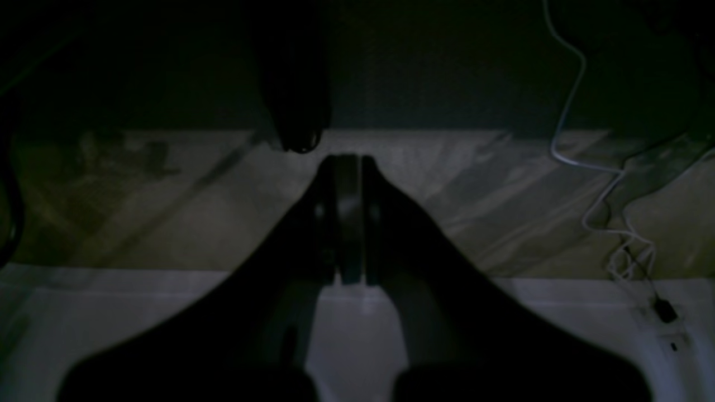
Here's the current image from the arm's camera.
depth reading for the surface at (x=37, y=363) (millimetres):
953
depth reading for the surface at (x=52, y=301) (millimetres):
1058
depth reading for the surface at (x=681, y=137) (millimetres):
652
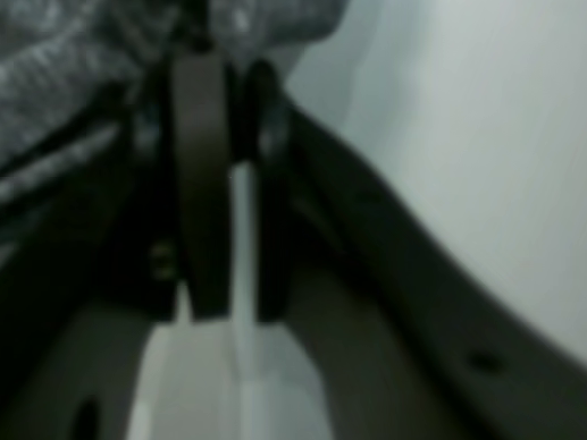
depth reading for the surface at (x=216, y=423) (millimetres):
156
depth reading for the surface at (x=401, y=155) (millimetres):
152
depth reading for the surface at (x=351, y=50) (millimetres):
146
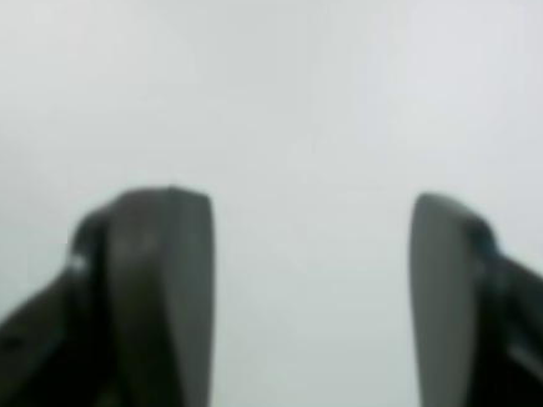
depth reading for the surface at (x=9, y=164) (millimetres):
197
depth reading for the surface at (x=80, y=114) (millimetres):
203
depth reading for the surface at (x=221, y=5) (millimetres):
218
